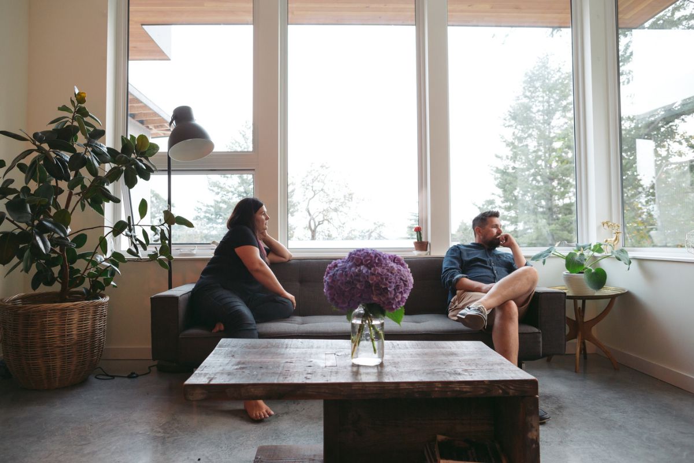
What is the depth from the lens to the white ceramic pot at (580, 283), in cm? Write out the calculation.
Edge pixels: (565, 288), (596, 291)
Physical span across the line of sight ≈ 21.5 cm
Span in pixels = √((596 − 565)² + (291 − 288)²) = 31 px
Focal length ≈ 450 px
Distance from the camera = focal length × physical span ÷ span in pixels = 450 × 21.5 ÷ 31 = 312.1 cm
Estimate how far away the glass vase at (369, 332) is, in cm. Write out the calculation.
Edge pixels: (362, 305), (362, 366)
Physical span across the line of sight ≈ 21.2 cm
Span in pixels = 366 − 305 = 61 px
Distance from the camera = focal length × physical span ÷ span in pixels = 450 × 21.2 ÷ 61 = 156.4 cm
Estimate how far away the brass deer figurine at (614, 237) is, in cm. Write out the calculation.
Edge pixels: (609, 220), (613, 249)
Physical span across the line of sight ≈ 22.1 cm
Span in pixels = √((613 − 609)² + (249 − 220)²) = 29 px
Distance from the camera = focal length × physical span ÷ span in pixels = 450 × 22.1 ÷ 29 = 342.9 cm
